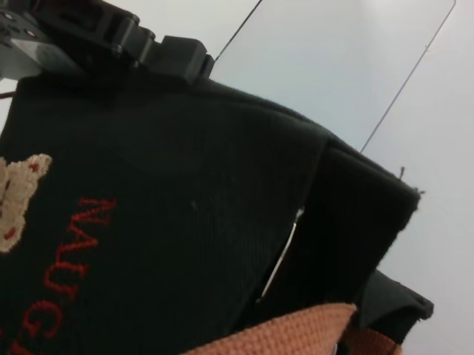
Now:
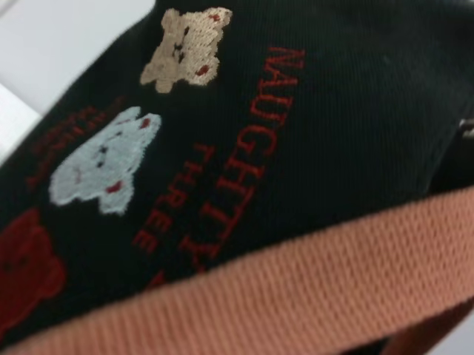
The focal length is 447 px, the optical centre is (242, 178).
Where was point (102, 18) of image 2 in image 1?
out of view
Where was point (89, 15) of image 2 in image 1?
out of view
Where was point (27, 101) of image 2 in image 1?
out of view
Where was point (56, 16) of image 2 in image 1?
out of view
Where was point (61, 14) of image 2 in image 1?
out of view
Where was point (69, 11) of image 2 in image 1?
out of view
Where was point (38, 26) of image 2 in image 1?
out of view
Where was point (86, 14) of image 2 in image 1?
out of view
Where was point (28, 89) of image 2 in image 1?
out of view
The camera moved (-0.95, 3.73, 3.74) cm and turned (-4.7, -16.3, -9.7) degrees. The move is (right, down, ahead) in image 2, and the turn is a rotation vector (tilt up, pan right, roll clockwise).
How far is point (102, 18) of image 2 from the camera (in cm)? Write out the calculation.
Match in image 1: out of view, so can't triangulate
Depth by eye ~ 66.2 cm
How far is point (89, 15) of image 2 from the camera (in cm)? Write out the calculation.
Match in image 1: out of view, so can't triangulate
Depth by eye ~ 65.7 cm
